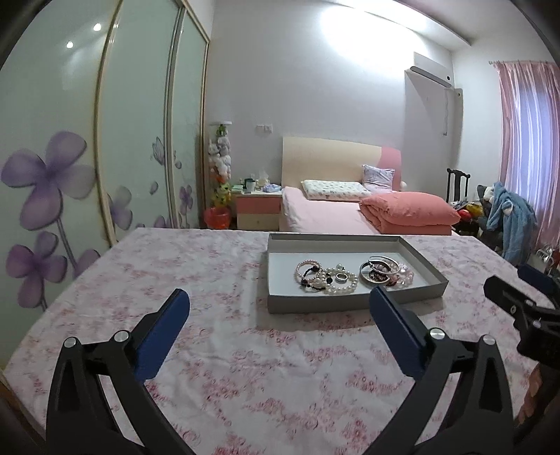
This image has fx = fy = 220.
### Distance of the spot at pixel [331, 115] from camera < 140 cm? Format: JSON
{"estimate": false}

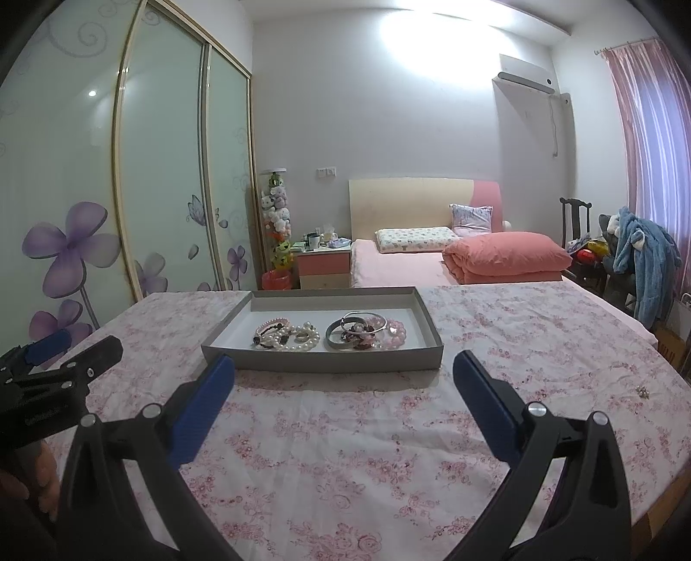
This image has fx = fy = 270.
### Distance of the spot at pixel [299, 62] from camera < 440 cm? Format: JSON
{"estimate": true}

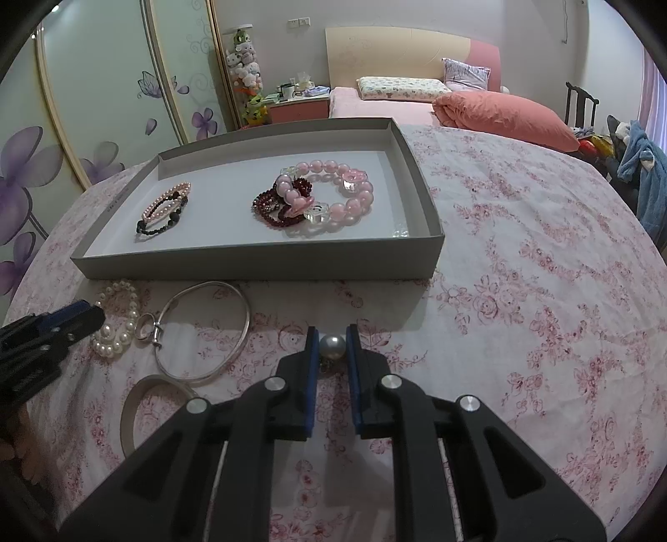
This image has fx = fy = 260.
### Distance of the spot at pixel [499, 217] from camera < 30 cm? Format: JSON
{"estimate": true}

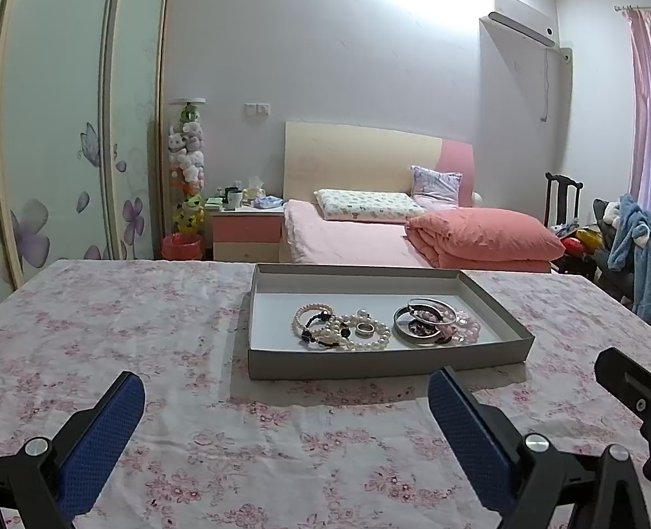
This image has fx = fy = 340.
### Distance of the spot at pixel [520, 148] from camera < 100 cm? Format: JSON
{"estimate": false}

